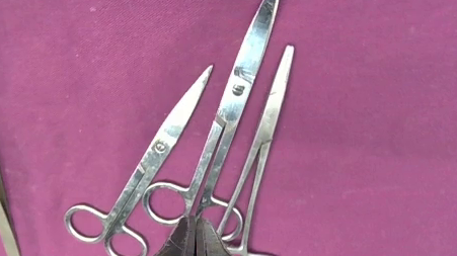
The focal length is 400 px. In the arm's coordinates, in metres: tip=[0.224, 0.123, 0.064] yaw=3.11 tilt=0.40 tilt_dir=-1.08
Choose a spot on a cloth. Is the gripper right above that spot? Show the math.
Cloth: pixel (88, 28)
Going straight down, the gripper lands at: (220, 161)
Offset right in the picture ≈ -0.059 m
Offset up in the picture ≈ 0.060 m
Picture right, in the arm's axes = (cos(yaw), sin(yaw)) = (cos(3.11), sin(3.11)) = (-1.000, 0.032)
Picture up, in the arm's axes = (-sin(yaw), cos(yaw)) = (-0.032, -1.000)
Move = offset right * picture right + offset up * picture up = -0.059 * (-1.000, 0.032) + 0.060 * (-0.032, -1.000) = (0.057, -0.062) m
New position = tip + move = (0.224, 0.123) + (0.057, -0.062) = (0.281, 0.061) m
Length of the move = sqrt(0.057^2 + (-0.062)^2) = 0.084 m
Lined up (within 0.02 m)? 0.084 >= 0.02, so no
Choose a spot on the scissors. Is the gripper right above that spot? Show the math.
Scissors: pixel (113, 221)
Going straight down, the gripper lands at: (220, 161)
Offset right in the picture ≈ -0.062 m
Offset up in the picture ≈ -0.047 m
Picture right, in the arm's axes = (cos(yaw), sin(yaw)) = (cos(3.11), sin(3.11)) = (-1.000, 0.032)
Picture up, in the arm's axes = (-sin(yaw), cos(yaw)) = (-0.032, -1.000)
Move = offset right * picture right + offset up * picture up = -0.062 * (-1.000, 0.032) + (-0.047) * (-0.032, -1.000) = (0.064, 0.045) m
New position = tip + move = (0.224, 0.123) + (0.064, 0.045) = (0.288, 0.168) m
Length of the move = sqrt(0.064^2 + 0.045^2) = 0.078 m
Lined up (within 0.02 m)? 0.078 >= 0.02, so no
